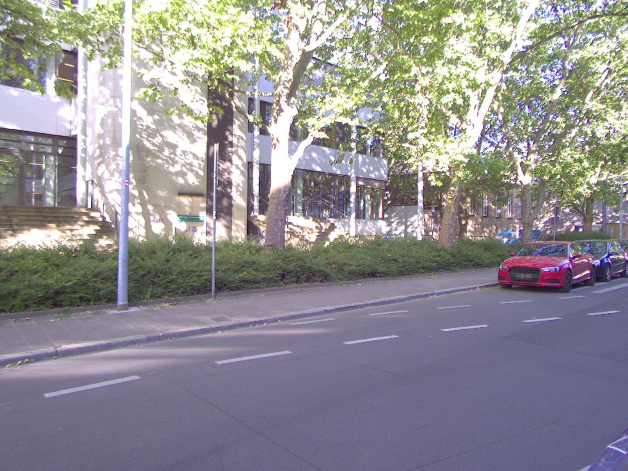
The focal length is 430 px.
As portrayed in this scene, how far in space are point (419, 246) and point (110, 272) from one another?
1181 centimetres

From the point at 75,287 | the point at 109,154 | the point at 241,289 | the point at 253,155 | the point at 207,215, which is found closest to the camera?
the point at 75,287

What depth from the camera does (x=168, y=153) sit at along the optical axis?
16887mm

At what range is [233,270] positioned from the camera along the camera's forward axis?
33.0ft

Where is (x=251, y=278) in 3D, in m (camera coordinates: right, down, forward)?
(-1.47, 0.97, 10.13)

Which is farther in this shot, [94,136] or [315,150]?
[315,150]

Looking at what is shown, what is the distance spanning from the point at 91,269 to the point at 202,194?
10.1m

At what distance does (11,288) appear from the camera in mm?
6802

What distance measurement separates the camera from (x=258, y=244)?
40.1 ft

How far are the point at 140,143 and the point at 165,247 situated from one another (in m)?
7.93

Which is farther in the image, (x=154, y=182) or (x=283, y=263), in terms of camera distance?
(x=154, y=182)

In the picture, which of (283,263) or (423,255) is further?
(423,255)

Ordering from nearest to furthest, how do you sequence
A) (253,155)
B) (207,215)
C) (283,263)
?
(283,263), (207,215), (253,155)

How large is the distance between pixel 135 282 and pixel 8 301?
2357 millimetres

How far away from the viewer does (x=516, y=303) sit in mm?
10089

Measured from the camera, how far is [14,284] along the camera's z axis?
6.90 metres

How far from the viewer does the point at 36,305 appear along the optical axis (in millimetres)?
6958

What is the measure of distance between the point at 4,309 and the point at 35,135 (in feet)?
55.9

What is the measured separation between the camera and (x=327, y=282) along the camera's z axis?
11.8m

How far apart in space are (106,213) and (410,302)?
11.8 meters

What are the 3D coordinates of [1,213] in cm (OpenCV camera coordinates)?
(-996, -68, 1297)

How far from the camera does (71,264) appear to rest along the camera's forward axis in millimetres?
8112

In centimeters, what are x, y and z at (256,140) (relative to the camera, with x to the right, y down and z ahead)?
(-287, -449, 2124)
